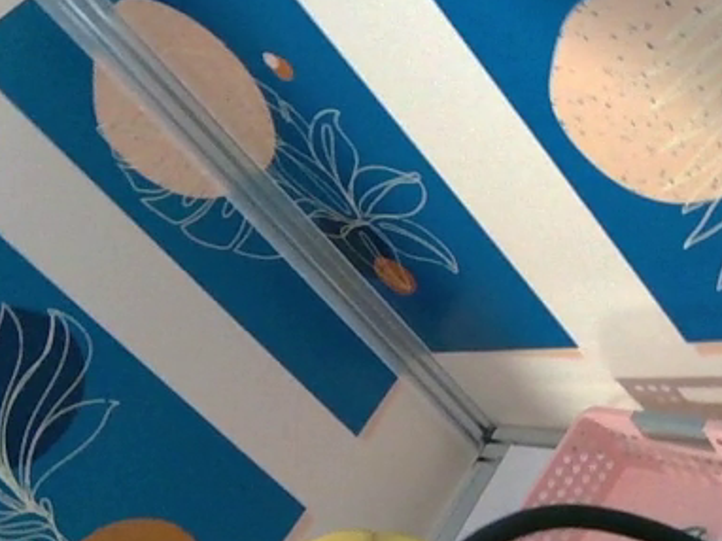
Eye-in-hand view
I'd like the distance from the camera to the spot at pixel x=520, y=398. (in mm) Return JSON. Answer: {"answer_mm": 906}
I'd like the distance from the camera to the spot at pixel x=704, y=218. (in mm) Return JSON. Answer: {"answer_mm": 537}
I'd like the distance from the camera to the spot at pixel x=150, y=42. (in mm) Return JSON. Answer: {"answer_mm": 813}
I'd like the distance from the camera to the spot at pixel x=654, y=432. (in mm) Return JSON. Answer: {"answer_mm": 673}
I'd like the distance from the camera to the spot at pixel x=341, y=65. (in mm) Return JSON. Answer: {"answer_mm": 653}
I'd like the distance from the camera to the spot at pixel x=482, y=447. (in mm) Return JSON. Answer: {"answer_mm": 1006}
